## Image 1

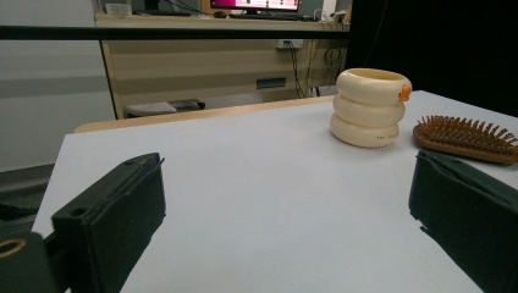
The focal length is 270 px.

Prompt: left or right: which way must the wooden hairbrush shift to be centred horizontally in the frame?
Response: Left.

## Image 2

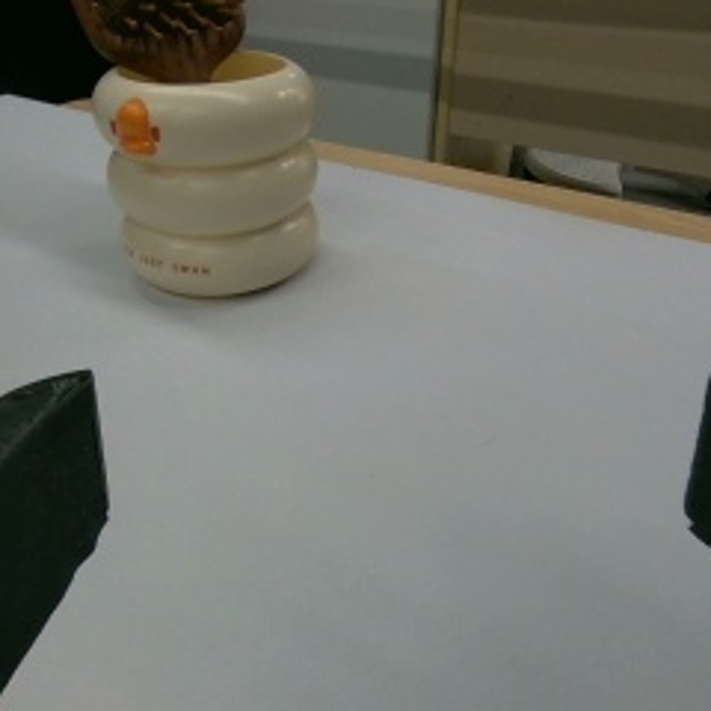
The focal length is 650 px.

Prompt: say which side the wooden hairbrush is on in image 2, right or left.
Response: Left.

